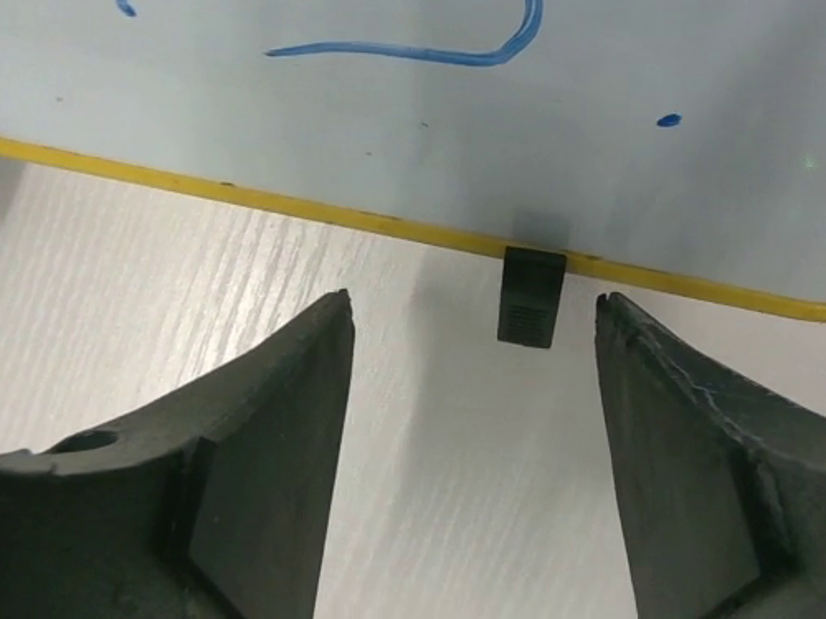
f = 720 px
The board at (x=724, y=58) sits 4 inches from the camera.
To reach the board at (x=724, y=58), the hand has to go right.
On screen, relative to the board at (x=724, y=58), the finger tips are lower.
